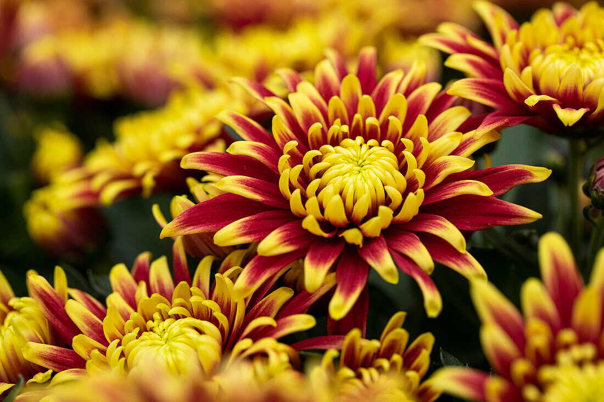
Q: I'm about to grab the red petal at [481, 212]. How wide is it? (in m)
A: 0.006
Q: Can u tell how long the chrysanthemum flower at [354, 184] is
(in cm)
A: 7.1
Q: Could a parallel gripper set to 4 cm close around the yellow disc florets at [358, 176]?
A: yes
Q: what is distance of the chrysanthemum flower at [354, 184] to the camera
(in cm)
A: 14.9
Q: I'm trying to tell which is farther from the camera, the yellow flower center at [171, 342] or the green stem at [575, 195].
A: green stem
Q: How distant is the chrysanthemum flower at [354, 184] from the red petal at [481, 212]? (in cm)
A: 2.3
